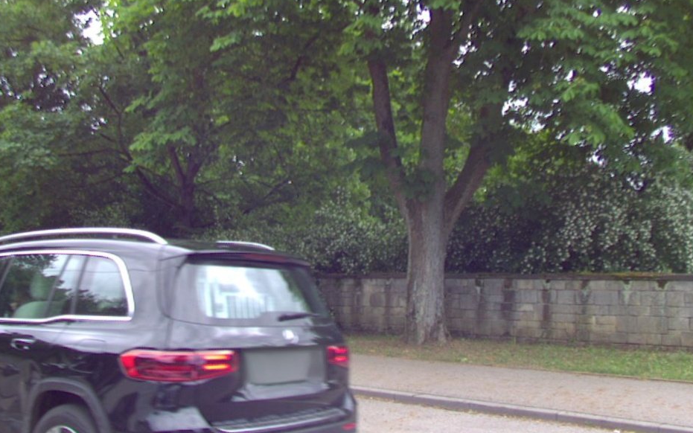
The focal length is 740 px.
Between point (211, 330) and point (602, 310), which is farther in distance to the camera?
point (602, 310)

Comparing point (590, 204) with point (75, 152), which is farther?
point (75, 152)

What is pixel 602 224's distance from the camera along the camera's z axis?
47.2 ft

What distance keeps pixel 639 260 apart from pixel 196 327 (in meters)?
12.0

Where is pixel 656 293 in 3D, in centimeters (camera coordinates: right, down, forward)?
(535, 132, 1352)

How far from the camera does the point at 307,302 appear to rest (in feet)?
10.4

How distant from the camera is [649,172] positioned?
48.1 ft

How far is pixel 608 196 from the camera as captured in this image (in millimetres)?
14392

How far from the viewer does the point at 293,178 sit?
23256 millimetres

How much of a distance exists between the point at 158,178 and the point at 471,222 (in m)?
9.73

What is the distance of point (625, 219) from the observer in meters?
14.3

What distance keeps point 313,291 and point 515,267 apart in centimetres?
1235

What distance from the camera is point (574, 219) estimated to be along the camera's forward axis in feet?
46.3

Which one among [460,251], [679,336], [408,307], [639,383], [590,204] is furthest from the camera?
[460,251]

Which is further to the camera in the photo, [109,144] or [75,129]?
[109,144]

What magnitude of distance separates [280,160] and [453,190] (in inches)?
383

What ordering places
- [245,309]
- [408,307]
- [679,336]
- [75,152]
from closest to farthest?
1. [245,309]
2. [408,307]
3. [679,336]
4. [75,152]

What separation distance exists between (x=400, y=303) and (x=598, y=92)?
727 centimetres

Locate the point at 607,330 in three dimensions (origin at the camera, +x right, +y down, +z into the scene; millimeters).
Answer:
(4636, 2009, 13823)

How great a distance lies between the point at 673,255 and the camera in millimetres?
14460

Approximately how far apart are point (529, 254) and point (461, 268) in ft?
6.86

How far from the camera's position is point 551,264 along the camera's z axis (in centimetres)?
1499

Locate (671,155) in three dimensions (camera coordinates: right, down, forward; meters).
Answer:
(5.37, -0.96, 13.09)
